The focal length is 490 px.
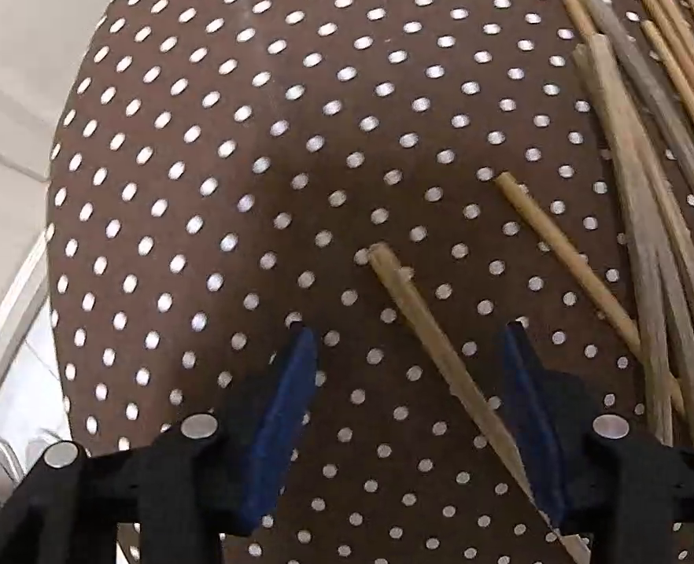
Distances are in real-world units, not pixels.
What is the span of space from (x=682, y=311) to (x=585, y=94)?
71 millimetres

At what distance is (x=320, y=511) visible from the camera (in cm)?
12.0

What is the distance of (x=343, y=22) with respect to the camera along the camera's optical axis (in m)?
0.127

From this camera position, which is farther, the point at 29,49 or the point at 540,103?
the point at 29,49

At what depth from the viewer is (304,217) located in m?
0.126

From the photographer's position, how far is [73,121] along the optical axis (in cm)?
13.6

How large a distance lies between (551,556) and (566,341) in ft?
0.213

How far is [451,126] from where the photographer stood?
125 mm

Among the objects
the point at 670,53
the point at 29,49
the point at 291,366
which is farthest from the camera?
the point at 29,49

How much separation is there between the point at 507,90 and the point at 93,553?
14.5 centimetres

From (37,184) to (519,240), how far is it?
25.32 inches

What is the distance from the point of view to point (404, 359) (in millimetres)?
122

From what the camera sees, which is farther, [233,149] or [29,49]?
[29,49]

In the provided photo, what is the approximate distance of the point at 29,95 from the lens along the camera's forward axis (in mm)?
434

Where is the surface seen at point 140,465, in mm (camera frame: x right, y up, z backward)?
(-34, -30, -70)

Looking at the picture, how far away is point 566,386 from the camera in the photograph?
84 millimetres

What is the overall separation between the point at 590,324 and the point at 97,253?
0.467 feet

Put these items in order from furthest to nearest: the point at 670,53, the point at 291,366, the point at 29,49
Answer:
the point at 29,49
the point at 670,53
the point at 291,366

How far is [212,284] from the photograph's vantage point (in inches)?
5.01

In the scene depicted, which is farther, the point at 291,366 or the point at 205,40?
the point at 205,40

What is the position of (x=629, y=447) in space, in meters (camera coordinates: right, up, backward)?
(0.044, -0.029, -0.066)

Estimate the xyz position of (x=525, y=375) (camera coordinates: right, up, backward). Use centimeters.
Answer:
(3.4, -1.9, -9.0)

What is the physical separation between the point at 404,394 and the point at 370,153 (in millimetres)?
63
